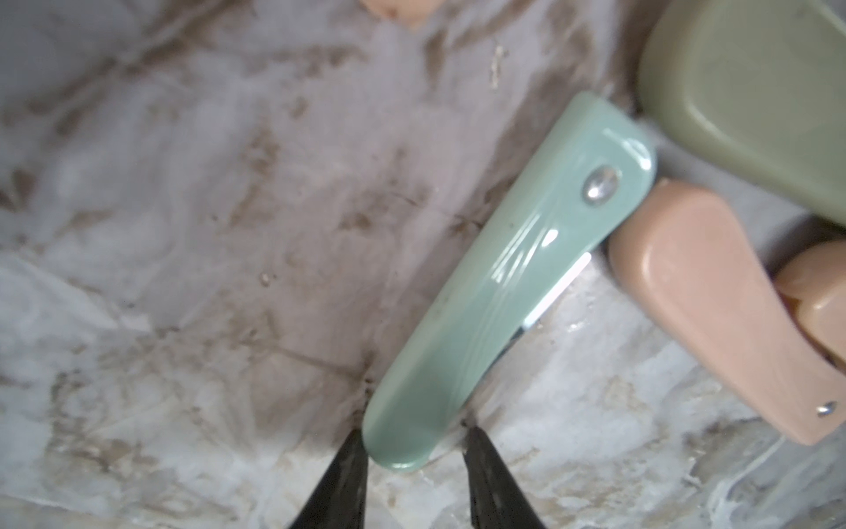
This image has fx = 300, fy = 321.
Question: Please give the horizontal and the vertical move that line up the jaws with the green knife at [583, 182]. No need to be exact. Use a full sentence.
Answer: To center the green knife at [583, 182] on the tool axis, the gripper moves 3 cm to the right and 8 cm up.

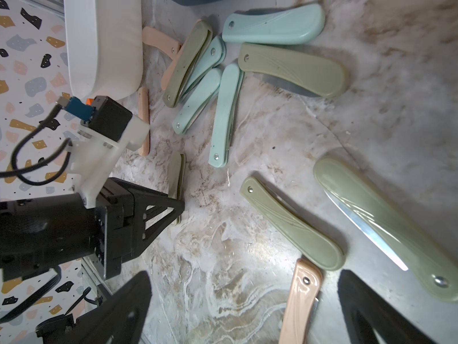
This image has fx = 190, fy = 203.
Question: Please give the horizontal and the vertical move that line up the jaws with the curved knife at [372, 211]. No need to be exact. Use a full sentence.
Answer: To center the curved knife at [372, 211] on the tool axis, the gripper moves 8 cm to the right and 1 cm up.

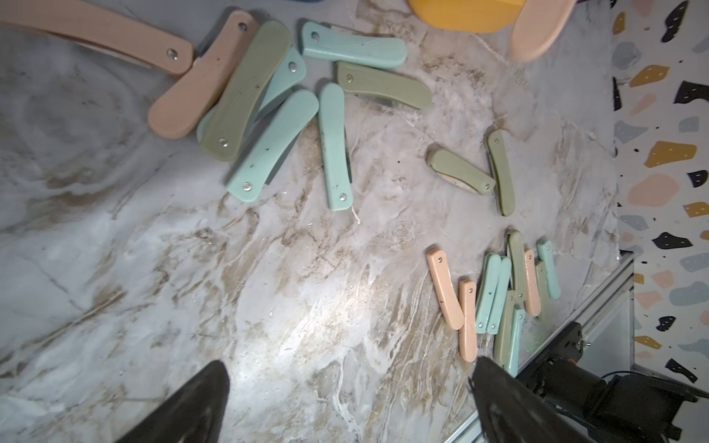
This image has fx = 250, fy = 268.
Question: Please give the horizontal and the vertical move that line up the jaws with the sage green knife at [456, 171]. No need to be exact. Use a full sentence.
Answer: To center the sage green knife at [456, 171] on the tool axis, the gripper moves 11 cm to the right and 2 cm up.

